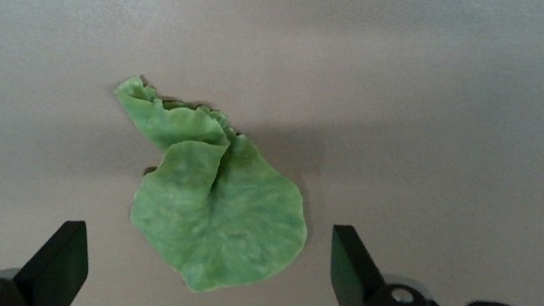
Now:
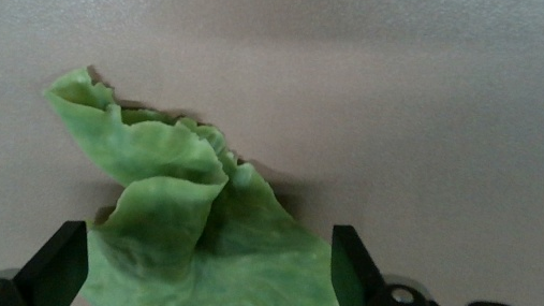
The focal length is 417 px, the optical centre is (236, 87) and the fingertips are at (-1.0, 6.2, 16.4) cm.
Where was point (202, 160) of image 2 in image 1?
[213, 132]
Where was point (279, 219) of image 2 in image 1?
[264, 169]
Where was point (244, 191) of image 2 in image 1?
[240, 151]
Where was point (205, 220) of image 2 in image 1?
[216, 170]
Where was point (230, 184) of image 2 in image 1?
[231, 147]
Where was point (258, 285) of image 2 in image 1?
[252, 217]
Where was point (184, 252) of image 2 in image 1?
[203, 189]
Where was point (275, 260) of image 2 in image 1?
[263, 199]
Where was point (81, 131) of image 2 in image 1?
[137, 115]
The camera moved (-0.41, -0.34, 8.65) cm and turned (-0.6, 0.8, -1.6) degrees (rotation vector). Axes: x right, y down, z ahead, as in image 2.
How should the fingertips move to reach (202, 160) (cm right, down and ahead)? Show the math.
In image 1: (213, 132)
Lens distortion: small
Corrected for the turn = (213, 132) rotated by (0.6, -0.8, 1.6) degrees = (206, 127)
Disparity in y = 127 - 160 = -33 px
Pixels from centre = 127 - 87 = 40 px
Depth = (focal length * move down - pixels from centre * move ahead) / disparity = (417 * (-0.34) - 40 * 8.65) / (-33) = (-141.78 - 346) / (-33) = -487.78 / (-33) = 14.8 cm
Right of the camera = (x - centre x) * depth / focal length = (202 - 236) * 14.8 / 417 = -1.2 cm
Down from the camera = (y - centre y) * depth / focal length = (160 - 87) * 14.8 / 417 = 2.6 cm
From the fingertips = (right, down, depth) - fingertips = (-1.2, 2.6, 14.8) - (-1.0, 6.2, 16.4) = (-0.2, -3.6, -1.6) cm
Between the fingers? no
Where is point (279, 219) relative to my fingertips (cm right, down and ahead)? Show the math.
In image 1: (264, 169)
Lens distortion: small
Corrected for the turn = (264, 169) rotated by (0.6, -0.8, 1.6) degrees = (256, 165)
Disparity in y = 165 - 219 = -54 px
Pixels from centre = 165 - 87 = 78 px
Depth = (focal length * move down - pixels from centre * move ahead) / disparity = (417 * (-0.34) - 78 * 8.65) / (-54) = (-141.78 - 674.7) / (-54) = -816.48 / (-54) = 15.1 cm
Right of the camera = (x - centre x) * depth / focal length = (279 - 236) * 15.1 / 417 = 1.6 cm
Down from the camera = (y - centre y) * depth / focal length = (219 - 87) * 15.1 / 417 = 4.8 cm
From the fingertips = (right, down, depth) - fingertips = (1.6, 4.8, 15.1) - (-1.0, 6.2, 16.4) = (2.6, -1.4, -1.3) cm
Between the fingers? maybe
